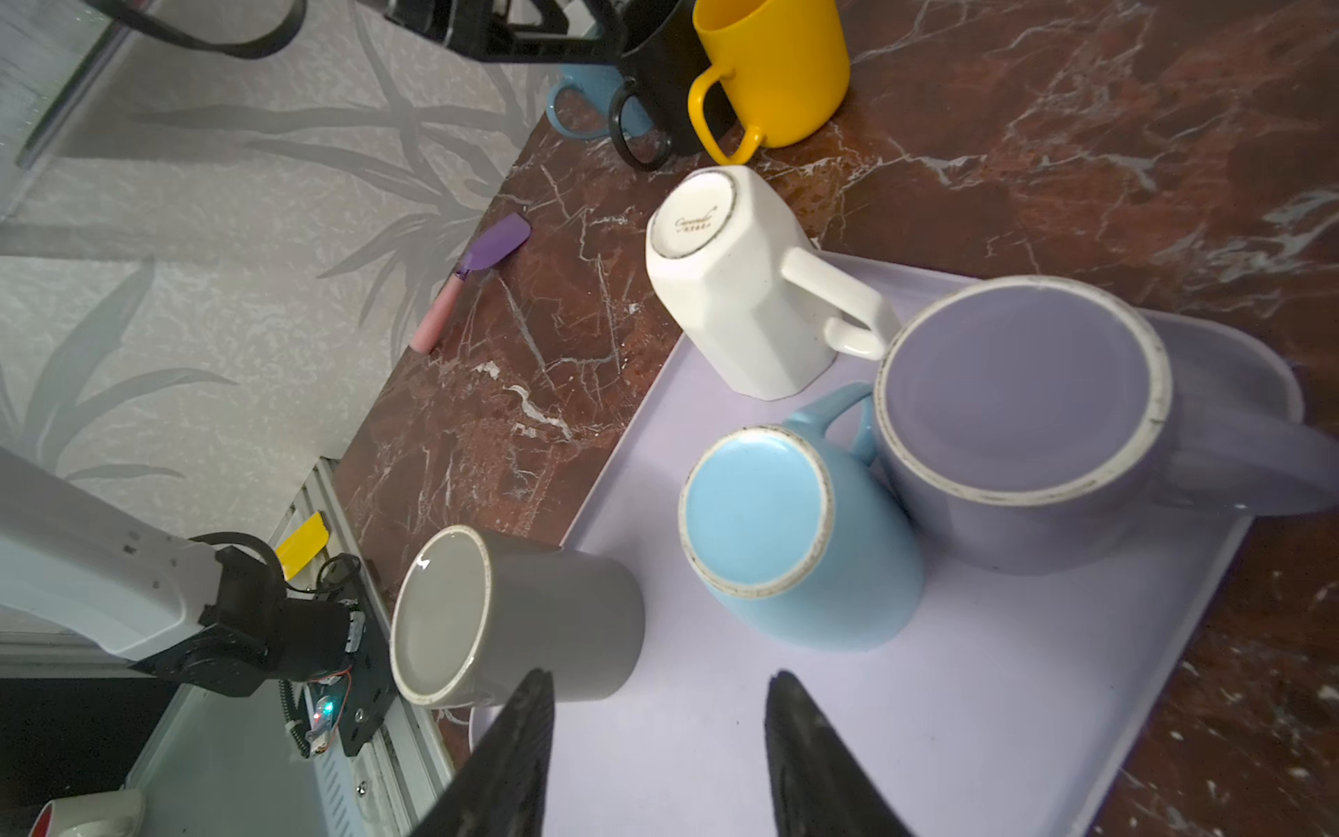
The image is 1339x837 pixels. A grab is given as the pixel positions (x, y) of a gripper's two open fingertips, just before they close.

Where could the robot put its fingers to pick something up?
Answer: [[473, 723], [513, 523]]

